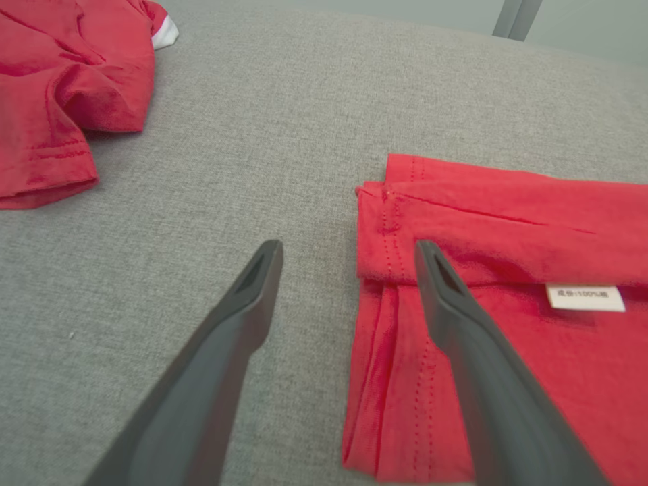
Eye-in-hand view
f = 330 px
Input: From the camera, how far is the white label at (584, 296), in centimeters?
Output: 12.1 centimeters.
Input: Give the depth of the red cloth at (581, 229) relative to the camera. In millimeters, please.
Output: 130 millimeters.
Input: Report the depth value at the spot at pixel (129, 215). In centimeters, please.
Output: 15.6 centimeters.
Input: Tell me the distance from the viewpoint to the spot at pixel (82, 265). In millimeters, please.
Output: 143 millimeters.
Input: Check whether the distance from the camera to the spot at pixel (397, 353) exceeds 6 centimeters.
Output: Yes.
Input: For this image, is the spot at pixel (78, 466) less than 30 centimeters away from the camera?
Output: Yes.
